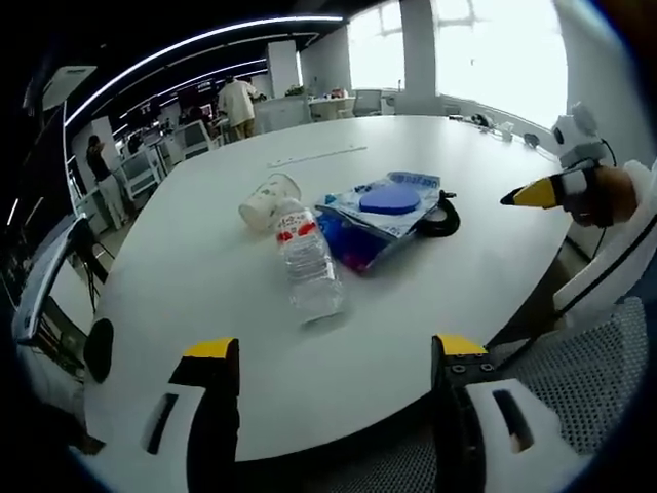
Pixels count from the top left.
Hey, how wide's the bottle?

0.044 metres

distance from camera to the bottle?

0.203 metres

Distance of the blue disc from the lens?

0.284 metres

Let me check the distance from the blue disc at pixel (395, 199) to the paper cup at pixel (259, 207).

0.192 metres

